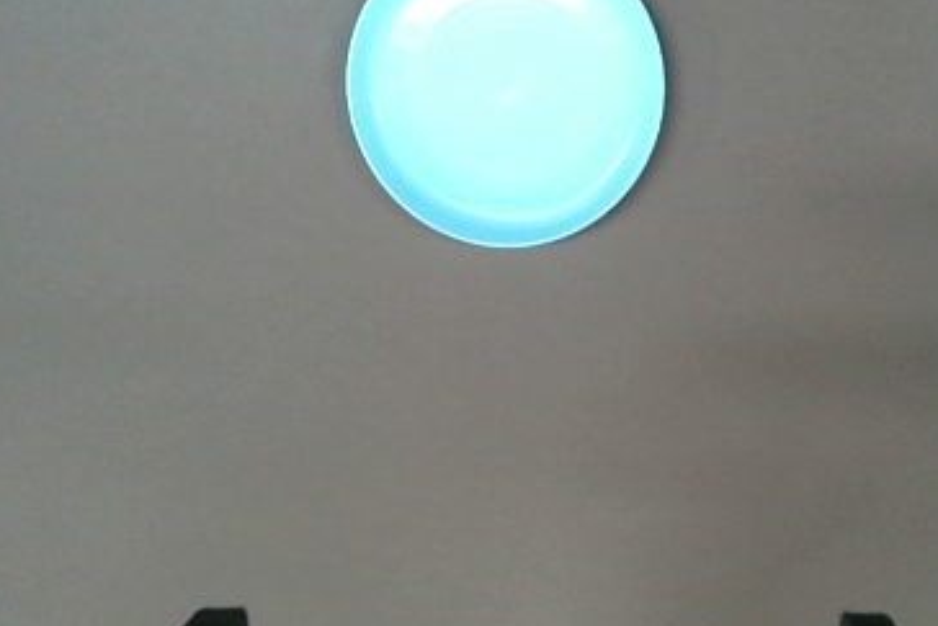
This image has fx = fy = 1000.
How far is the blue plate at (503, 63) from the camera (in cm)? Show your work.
Physical size: about 18.3 cm
Opposite edges: (349, 83), (663, 83)
Size in pixels = 663 - 349 = 314 px
Depth = focal length * physical size / size in pixels = 1000 * 18.3 / 314 = 58.3 cm
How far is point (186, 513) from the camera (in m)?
0.67
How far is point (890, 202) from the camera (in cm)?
58.8
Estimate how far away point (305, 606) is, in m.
0.68
